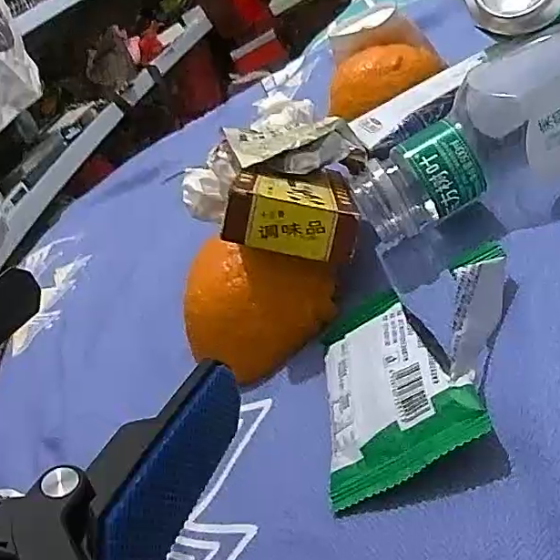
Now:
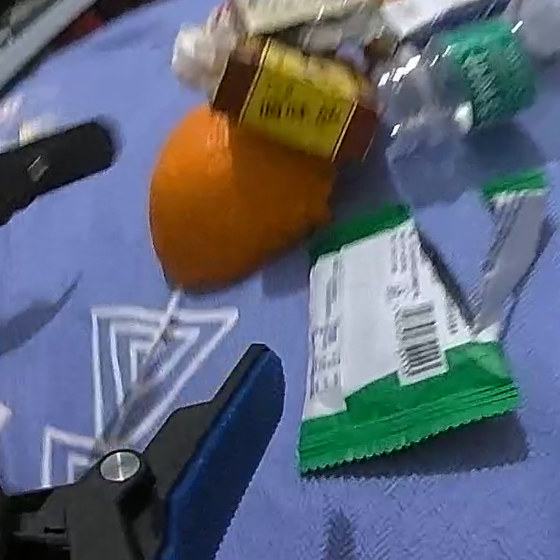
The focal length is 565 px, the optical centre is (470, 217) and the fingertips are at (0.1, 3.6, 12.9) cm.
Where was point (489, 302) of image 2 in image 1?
[462, 354]
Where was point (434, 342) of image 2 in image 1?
[422, 393]
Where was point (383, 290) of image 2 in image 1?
[381, 360]
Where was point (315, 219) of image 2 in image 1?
[324, 314]
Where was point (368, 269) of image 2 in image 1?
[368, 347]
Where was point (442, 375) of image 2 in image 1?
[431, 417]
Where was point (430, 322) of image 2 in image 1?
[417, 378]
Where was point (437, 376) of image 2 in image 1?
[427, 419]
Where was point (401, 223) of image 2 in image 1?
[391, 306]
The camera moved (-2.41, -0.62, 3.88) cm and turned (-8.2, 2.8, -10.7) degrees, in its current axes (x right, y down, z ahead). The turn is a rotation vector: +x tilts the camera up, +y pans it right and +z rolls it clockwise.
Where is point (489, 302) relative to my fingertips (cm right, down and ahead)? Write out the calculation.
In image 1: (462, 354)
Lens distortion: small
Corrected for the turn = (462, 354) rotated by (8.2, -2.8, 10.7) degrees = (418, 265)
Parallax in x = 418 - 489 = -71 px
Pixels from centre = 418 - 470 = -52 px
Depth = (focal length × move right - pixels from centre × move ahead) / parallax = (565 × (-2.41) - (-52) × 3.88) / (-71) = (-1361.65 - (-201.76)) / (-71) = -1159.89 / (-71) = 16.3 cm
Right of the camera = (x - centre x) × depth / focal length = (489 - 470) × 16.3 / 565 = 0.5 cm
Down from the camera = (y - centre y) × depth / focal length = (302 - 217) × 16.3 / 565 = 2.5 cm
From the fingertips = (right, down, depth) - fingertips = (0.5, 2.5, 16.3) - (0.1, 3.6, 12.9) = (0.4, -1.1, 3.4) cm
Between the fingers? no
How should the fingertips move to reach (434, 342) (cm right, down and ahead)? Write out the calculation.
In image 1: (422, 393)
Lens distortion: small
Corrected for the turn = (422, 393) rotated by (8.2, -2.8, 10.7) degrees = (372, 295)
Parallax in x = 372 - 434 = -62 px
Pixels from centre = 372 - 470 = -98 px
Depth = (focal length × move right - pixels from centre × move ahead) / parallax = (565 × (-2.41) - (-98) × 3.88) / (-62) = (-1361.65 - (-380.24)) / (-62) = -981.41 / (-62) = 15.8 cm
Right of the camera = (x - centre x) × depth / focal length = (434 - 470) × 15.8 / 565 = -1.0 cm
Down from the camera = (y - centre y) × depth / focal length = (342 - 217) × 15.8 / 565 = 3.5 cm
From the fingertips = (right, down, depth) - fingertips = (-1.0, 3.5, 15.8) - (0.1, 3.6, 12.9) = (-1.1, -0.1, 2.9) cm
Between the fingers? no
